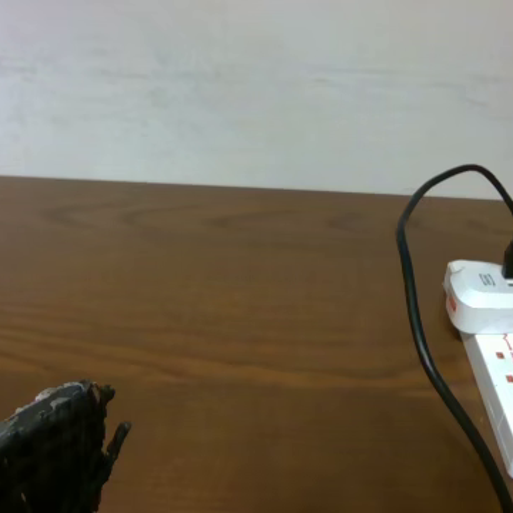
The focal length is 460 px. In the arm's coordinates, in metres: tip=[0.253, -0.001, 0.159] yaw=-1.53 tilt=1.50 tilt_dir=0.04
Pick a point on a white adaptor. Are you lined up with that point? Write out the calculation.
White adaptor: at (495, 305)
Where the gripper would land if it went straight down: below the image
Offset right in the image: about 0.123 m
Offset up in the image: about 0.208 m
Image right, in the arm's axes = (cos(yaw), sin(yaw)) = (cos(-1.53), sin(-1.53)) = (0.041, -0.999)
Image up, in the arm's axes = (-sin(yaw), cos(yaw)) = (0.999, 0.041)
Move = offset right * image right + offset up * image up = 0.123 * (0.041, -0.999) + 0.208 * (0.999, 0.041) = (0.213, -0.114) m
Target = tip + move = (0.253, -0.001) + (0.213, -0.114) = (0.466, -0.115) m
Length of the move = sqrt(0.213^2 + (-0.114)^2) = 0.242 m
Lined up (within 0.02 m)? 0.242 >= 0.02, so no
